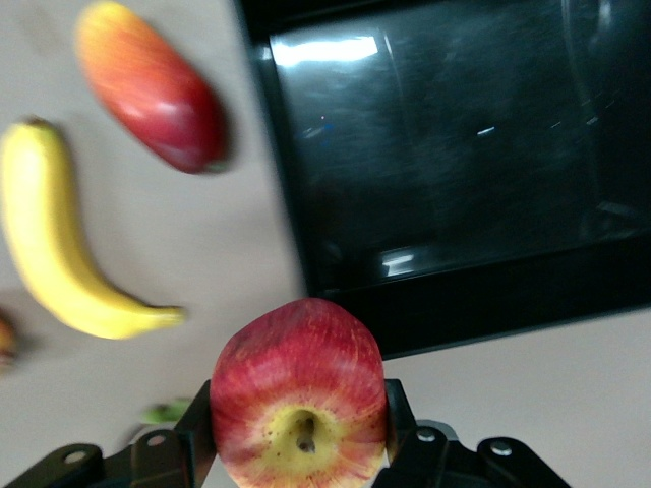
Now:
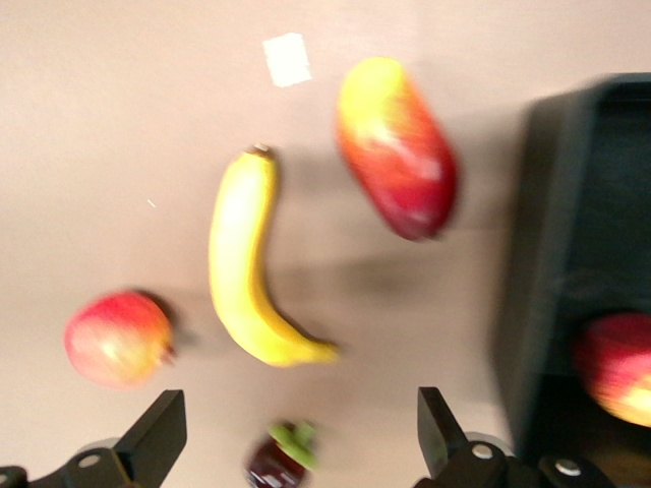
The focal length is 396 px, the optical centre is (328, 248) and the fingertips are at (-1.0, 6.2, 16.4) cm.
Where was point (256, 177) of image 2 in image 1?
[33, 147]
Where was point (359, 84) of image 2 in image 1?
[88, 31]
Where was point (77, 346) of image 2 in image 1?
out of view
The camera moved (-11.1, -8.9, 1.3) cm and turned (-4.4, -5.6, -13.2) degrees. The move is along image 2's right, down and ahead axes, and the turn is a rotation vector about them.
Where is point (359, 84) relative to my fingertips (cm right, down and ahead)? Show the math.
Same point in image 1: (88, 31)
Lens distortion: small
Corrected for the turn = (88, 31) rotated by (4.4, 5.6, 13.2) degrees = (186, -44)
Disparity in x = 186 − 359 = -173 px
Pixels from centre = 186 − 328 = -142 px
Depth = (focal length × move right − pixels from centre × move ahead) / disparity = (396 × (-11.1) − (-142) × 1.3) / (-173) = (-4395.6 − (-184.6)) / (-173) = -4211 / (-173) = 24.3 cm
Right of the camera = (x − centre x) × depth / focal length = (359 − 328) × 24.3 / 396 = 1.9 cm
Down from the camera = (y − centre y) × depth / focal length = (84 − 248) × 24.3 / 396 = -10.1 cm
From the fingertips = (right, down, depth) − fingertips = (1.9, -10.1, 24.3) − (-1.0, 6.2, 16.4) = (2.9, -16.3, 7.9) cm
Is that point where the fingertips would close? no
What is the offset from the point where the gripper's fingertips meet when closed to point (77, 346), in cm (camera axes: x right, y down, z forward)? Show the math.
Same point in image 1: out of view, so can't triangulate
Estimated depth ≈ 30.8 cm
Right of the camera ≈ -19.8 cm
Down from the camera ≈ 7.7 cm
From the fingertips = (right, down, depth) − fingertips = (-19.8, 7.7, 30.8) − (-1.0, 6.2, 16.4) = (-18.8, 1.5, 14.4) cm
Is that point where the fingertips would close? no
